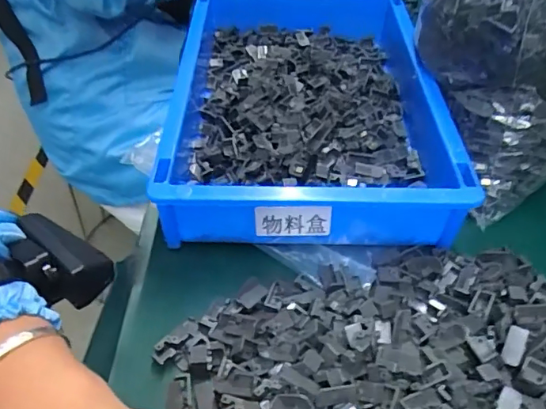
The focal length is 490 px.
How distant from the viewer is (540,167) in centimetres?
37.7

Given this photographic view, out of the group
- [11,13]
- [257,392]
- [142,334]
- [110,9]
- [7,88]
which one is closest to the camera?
[257,392]

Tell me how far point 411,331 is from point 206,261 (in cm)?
14.8

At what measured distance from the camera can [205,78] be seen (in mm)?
478

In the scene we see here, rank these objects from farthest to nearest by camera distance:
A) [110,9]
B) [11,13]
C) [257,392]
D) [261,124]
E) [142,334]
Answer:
[11,13] > [110,9] > [261,124] > [142,334] > [257,392]

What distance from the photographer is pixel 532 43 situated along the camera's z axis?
0.323 m

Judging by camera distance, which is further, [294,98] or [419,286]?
[294,98]

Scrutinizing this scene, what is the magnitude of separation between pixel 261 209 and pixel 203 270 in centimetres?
6.6

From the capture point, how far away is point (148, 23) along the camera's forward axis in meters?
0.717

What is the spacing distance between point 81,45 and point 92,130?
124mm

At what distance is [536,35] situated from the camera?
12.59 inches

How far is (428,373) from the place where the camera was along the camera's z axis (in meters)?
0.265

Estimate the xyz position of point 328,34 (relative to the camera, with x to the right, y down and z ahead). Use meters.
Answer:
(0.060, -0.183, 0.527)

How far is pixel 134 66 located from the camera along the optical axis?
72.5cm

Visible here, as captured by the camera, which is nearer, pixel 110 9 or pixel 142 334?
pixel 142 334

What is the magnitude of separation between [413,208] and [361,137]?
0.349 ft

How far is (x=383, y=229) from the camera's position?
0.338m

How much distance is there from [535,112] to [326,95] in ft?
0.537

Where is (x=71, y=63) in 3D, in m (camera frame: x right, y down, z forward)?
(-0.293, -0.205, 0.714)

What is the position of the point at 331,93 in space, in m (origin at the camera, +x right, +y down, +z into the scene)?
(0.051, -0.098, 0.435)

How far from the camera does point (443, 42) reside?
1.198 feet

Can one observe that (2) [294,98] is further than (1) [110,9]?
No

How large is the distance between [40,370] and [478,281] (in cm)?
26.0
